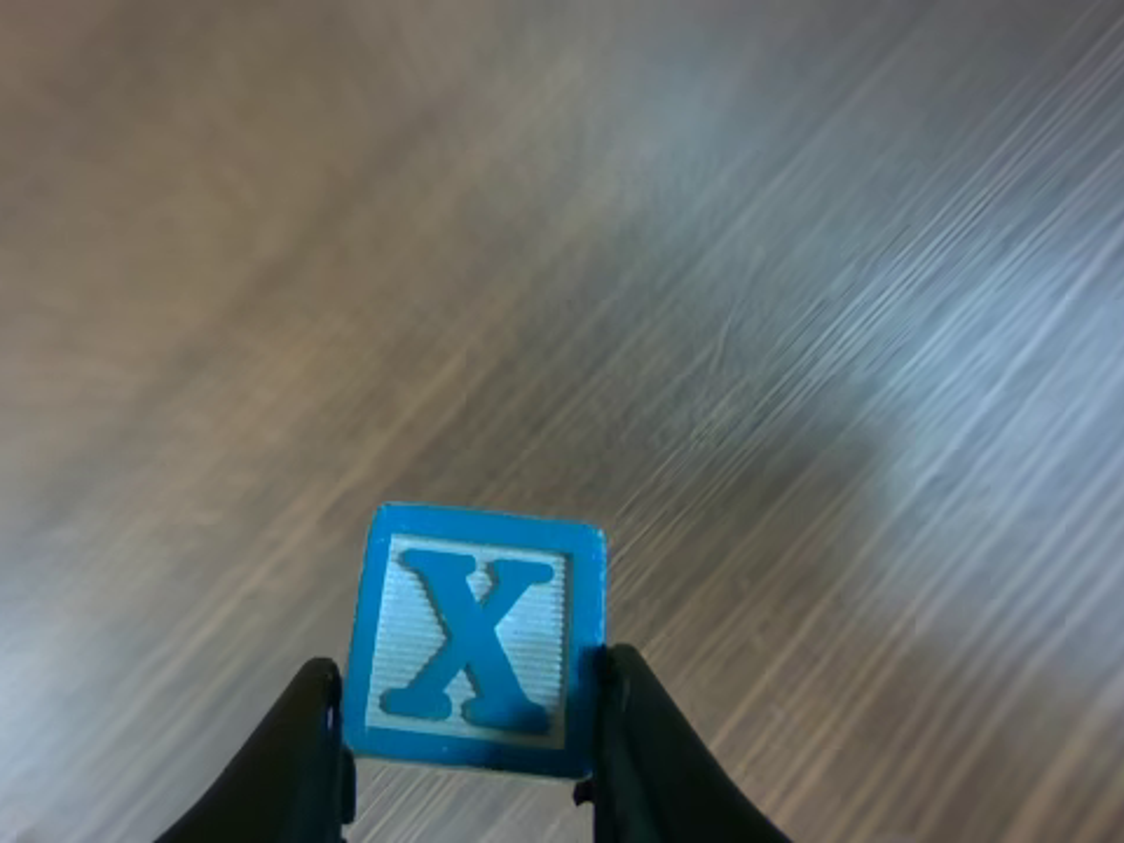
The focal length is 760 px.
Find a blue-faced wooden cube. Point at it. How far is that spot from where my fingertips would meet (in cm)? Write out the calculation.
Where the fingertips would meet: at (461, 692), depth: about 9.5 cm
Blue-faced wooden cube: at (478, 633), depth: about 9.4 cm
Forward = object depth - fingertip depth = 9.4 - 9.5 = -0.1 cm
Right of the fingertips: about 0.2 cm
Down from the fingertips: about -0.8 cm
Distance = sqrt(forward^2 + right^2 + down^2) = sqrt((-0.1)^2 + 0.2^2 + (-0.8)^2) = 0.8 cm
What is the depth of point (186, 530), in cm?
18.8
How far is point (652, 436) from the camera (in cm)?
21.3
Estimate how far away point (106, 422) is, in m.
0.183
